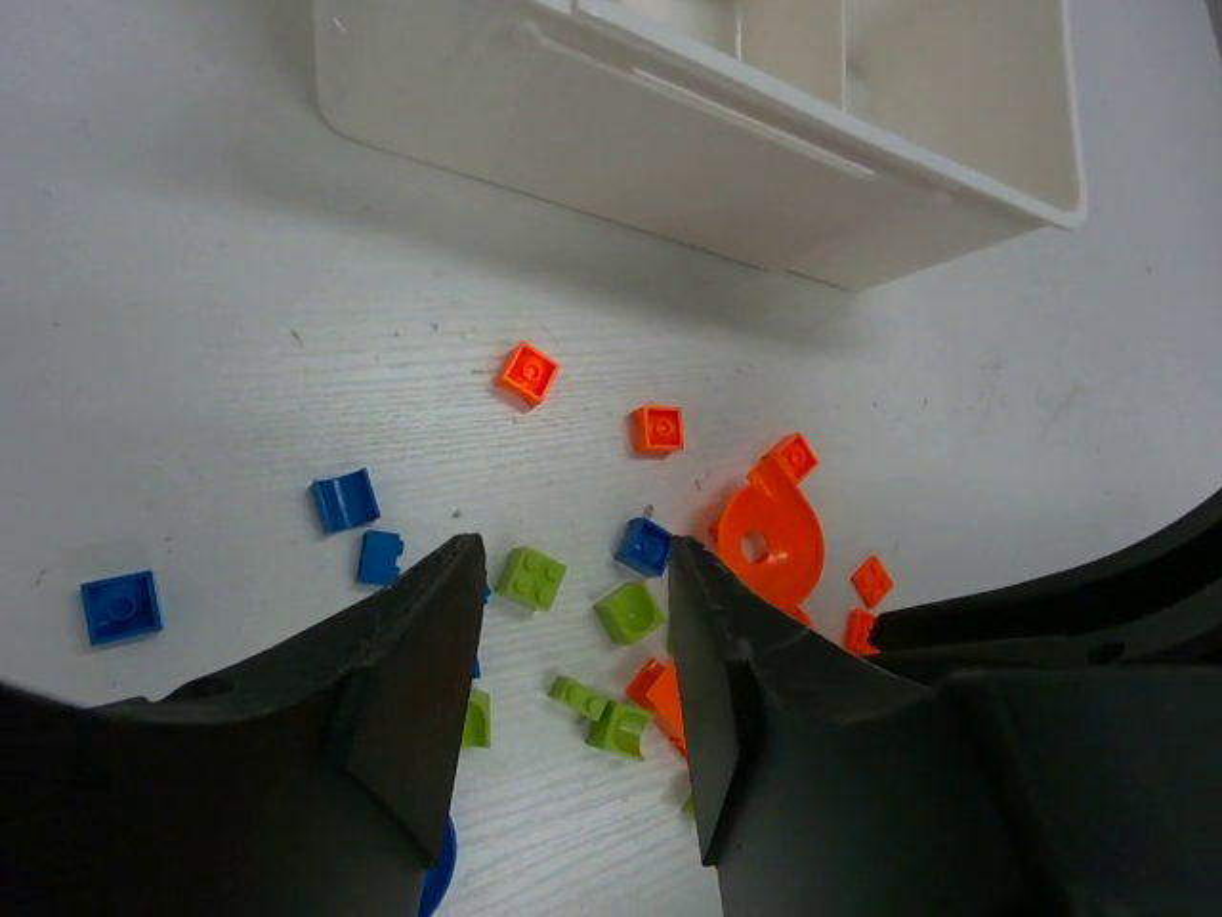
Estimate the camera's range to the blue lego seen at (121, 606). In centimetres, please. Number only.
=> 19.0
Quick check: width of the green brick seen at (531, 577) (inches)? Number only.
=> 0.7
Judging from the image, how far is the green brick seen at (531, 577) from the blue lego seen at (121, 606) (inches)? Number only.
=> 4.4
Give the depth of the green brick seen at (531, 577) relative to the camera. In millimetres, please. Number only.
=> 236
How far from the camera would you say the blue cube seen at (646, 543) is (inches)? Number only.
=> 10.2
